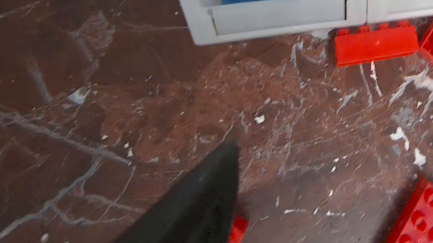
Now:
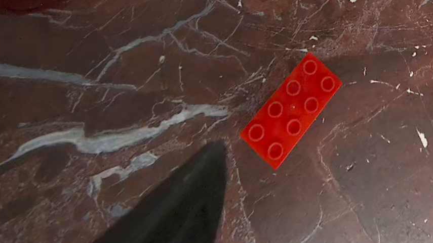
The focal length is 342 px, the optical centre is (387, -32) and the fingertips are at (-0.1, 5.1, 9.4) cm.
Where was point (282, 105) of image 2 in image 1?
out of view
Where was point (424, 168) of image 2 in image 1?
out of view
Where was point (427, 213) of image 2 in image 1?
out of view
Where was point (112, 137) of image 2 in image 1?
out of view
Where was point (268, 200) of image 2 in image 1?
out of view
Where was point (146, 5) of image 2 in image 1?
[22, 179]
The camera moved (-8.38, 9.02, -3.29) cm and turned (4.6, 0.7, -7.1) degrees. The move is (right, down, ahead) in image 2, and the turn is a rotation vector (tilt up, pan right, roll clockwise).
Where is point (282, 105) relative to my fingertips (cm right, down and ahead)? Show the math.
In image 1: out of view, so can't triangulate
Depth ≈ 22.3 cm
Right of the camera ≈ -6.8 cm
Down from the camera ≈ 8.4 cm
Offset = (right, down, depth) − fingertips = (-6.8, 8.4, 22.3) − (-0.1, 5.1, 9.4) = (-6.7, 3.3, 12.9) cm
Between the fingers? no
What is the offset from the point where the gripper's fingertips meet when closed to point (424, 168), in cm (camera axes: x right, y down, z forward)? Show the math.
In image 1: out of view, so can't triangulate
Depth ≈ 25.0 cm
Right of the camera ≈ 2.7 cm
Down from the camera ≈ 13.7 cm
Offset = (right, down, depth) − fingertips = (2.7, 13.7, 25.0) − (-0.1, 5.1, 9.4) = (2.8, 8.6, 15.6) cm
Between the fingers? no
